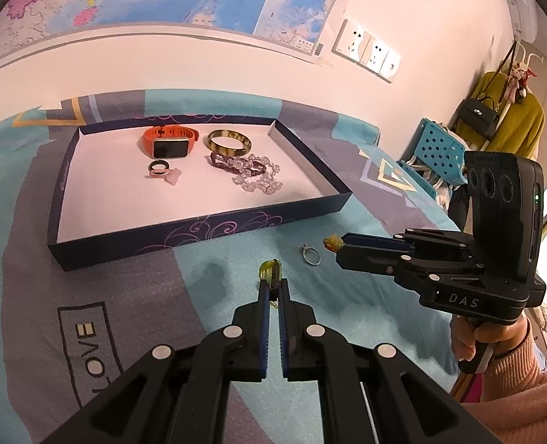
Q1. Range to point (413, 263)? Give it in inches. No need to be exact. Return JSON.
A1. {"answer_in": 5}

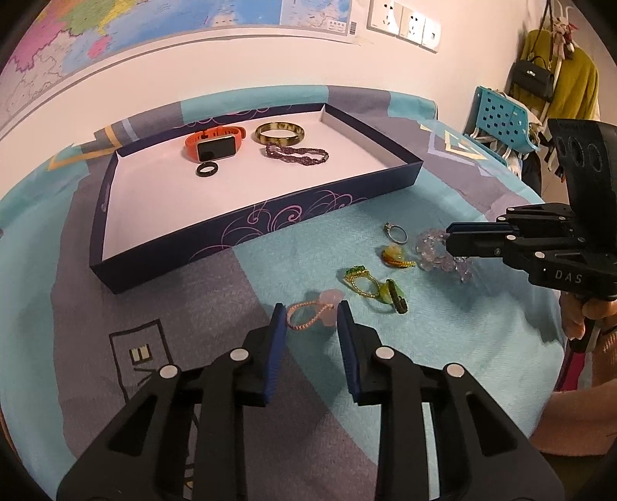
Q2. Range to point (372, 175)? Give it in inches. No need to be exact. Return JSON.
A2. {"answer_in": 7}

